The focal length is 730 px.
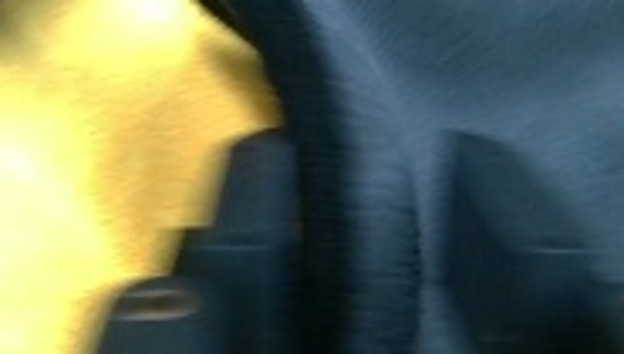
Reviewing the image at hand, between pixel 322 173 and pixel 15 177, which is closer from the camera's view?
pixel 322 173

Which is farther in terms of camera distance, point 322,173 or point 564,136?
point 564,136

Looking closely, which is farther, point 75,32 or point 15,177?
point 75,32

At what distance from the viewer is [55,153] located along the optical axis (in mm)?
125

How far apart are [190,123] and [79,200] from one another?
0.02m

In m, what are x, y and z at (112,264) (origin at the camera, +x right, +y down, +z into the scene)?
(-0.031, 0.014, 0.114)

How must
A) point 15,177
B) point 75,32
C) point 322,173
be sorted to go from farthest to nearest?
point 75,32, point 15,177, point 322,173

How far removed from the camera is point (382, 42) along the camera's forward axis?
133 millimetres

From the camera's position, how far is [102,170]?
0.406 ft

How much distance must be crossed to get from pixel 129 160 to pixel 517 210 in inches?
2.70

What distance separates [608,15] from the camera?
152mm

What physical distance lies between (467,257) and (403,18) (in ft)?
0.20

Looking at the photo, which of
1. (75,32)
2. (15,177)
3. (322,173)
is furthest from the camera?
(75,32)

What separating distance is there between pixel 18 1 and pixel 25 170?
46 millimetres

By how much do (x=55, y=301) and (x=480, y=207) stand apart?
0.210 ft

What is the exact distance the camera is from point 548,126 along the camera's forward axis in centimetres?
14.0

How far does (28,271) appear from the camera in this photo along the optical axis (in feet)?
0.36

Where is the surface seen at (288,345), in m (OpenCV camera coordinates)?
(-0.003, 0.019, 0.082)

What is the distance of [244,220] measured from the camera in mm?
81

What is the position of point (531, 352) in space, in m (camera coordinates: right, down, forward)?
(0.022, 0.018, 0.076)

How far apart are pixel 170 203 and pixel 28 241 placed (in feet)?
0.07

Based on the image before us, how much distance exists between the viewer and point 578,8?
0.487 ft

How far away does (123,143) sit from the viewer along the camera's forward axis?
0.418 ft
